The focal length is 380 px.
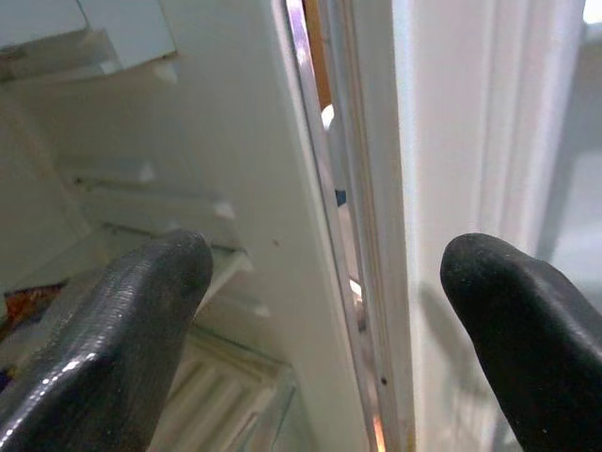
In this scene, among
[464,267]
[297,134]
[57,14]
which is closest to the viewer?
[464,267]

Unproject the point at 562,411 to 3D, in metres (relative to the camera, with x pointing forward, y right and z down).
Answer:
(0.062, 0.042, 0.030)

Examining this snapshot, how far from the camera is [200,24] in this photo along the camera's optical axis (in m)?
0.230

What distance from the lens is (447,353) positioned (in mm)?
299

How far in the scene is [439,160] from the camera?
20.8 cm

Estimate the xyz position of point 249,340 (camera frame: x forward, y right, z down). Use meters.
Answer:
(0.466, -0.065, 0.137)

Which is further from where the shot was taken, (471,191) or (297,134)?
(297,134)

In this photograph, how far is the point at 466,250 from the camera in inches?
3.53

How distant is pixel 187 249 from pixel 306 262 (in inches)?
9.68

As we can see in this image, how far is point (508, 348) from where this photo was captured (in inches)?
2.95

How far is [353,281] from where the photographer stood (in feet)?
1.066

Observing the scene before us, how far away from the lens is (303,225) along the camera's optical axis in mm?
302

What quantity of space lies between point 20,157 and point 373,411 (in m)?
0.488

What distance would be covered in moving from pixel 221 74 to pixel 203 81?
0.057 ft

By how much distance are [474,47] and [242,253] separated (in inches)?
10.24

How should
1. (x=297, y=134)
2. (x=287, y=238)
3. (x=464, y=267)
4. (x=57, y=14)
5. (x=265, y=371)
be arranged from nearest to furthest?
(x=464, y=267)
(x=57, y=14)
(x=297, y=134)
(x=287, y=238)
(x=265, y=371)

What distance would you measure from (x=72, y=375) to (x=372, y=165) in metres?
0.215

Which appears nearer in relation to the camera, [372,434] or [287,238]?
[287,238]

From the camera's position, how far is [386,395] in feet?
1.336

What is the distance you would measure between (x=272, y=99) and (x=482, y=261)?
0.630ft

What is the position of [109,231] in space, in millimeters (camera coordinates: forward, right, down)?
(460, -234, 3)

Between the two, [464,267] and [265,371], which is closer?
[464,267]

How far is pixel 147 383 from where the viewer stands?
6.6 centimetres
